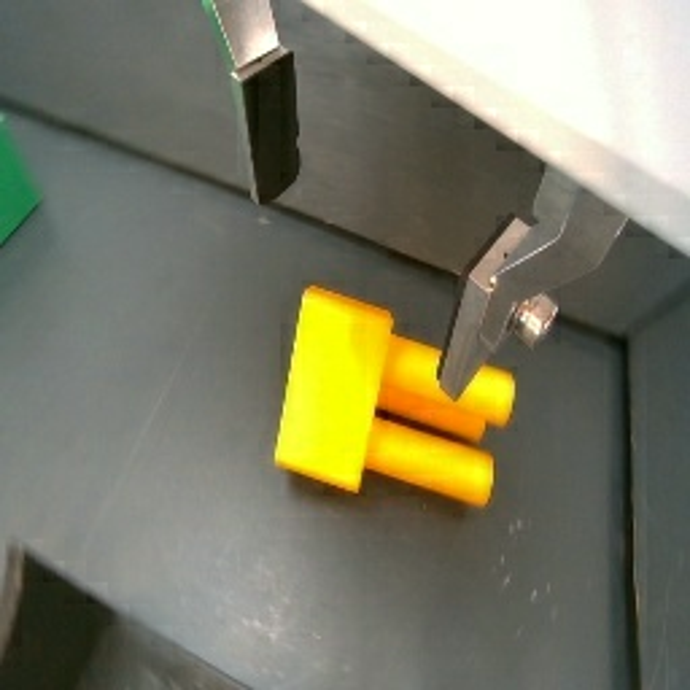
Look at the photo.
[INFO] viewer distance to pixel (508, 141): 10 in
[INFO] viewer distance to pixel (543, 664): 7 in
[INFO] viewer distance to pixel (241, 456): 9 in
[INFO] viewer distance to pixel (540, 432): 9 in
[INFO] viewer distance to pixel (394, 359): 7 in
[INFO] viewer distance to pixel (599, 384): 10 in
